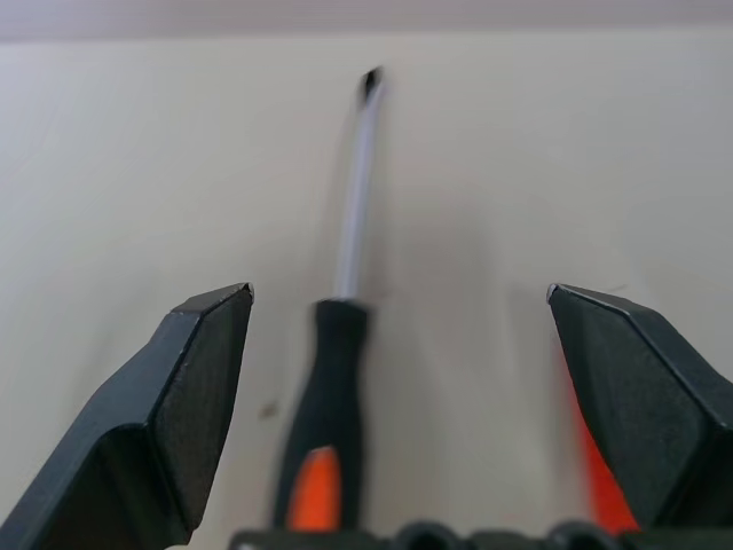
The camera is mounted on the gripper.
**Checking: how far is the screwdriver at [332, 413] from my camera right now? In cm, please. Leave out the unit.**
9.9

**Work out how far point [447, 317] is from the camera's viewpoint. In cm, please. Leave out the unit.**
11.5

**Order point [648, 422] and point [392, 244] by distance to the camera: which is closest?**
point [648, 422]

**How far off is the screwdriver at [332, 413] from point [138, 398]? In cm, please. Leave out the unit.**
4.7

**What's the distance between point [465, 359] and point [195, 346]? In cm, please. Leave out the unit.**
6.6

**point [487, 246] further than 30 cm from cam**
no

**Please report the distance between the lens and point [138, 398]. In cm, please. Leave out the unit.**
6.0

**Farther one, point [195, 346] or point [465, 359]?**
point [465, 359]

